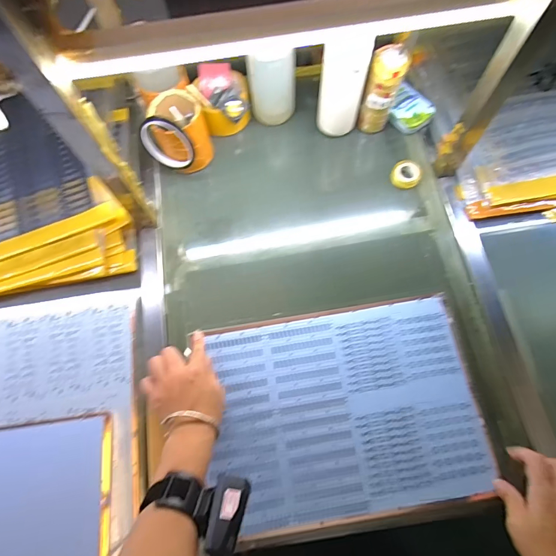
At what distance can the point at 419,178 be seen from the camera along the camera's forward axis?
593mm

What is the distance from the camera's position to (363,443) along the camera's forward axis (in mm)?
482

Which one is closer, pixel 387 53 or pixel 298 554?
pixel 387 53

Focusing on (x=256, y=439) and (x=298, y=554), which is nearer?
(x=256, y=439)

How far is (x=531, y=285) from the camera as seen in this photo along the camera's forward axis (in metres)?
0.64

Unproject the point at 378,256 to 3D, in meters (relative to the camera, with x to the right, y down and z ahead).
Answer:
(0.157, -0.034, 0.571)

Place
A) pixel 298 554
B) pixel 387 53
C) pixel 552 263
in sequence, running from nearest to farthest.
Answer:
pixel 387 53
pixel 552 263
pixel 298 554

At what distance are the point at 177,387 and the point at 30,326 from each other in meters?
0.27

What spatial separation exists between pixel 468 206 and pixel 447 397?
0.972 ft

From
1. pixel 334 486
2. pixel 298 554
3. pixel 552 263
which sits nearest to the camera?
pixel 334 486

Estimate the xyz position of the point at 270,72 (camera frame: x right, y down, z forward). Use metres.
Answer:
(-0.012, -0.317, 0.562)

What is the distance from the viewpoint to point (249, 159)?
706 mm

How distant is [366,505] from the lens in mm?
459

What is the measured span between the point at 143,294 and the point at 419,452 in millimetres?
445

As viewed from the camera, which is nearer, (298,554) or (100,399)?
(100,399)

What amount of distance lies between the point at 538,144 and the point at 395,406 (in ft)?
1.57

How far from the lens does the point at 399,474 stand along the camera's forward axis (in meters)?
0.47

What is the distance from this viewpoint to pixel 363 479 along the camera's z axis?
46.7 centimetres

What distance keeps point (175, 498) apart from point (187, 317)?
255 mm

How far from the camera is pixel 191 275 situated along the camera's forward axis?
563mm

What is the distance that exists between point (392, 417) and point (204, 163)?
1.622 ft

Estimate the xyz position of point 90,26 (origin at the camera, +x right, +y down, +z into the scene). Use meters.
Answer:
(-0.205, -0.275, 0.398)

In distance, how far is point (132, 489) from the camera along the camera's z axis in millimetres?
465
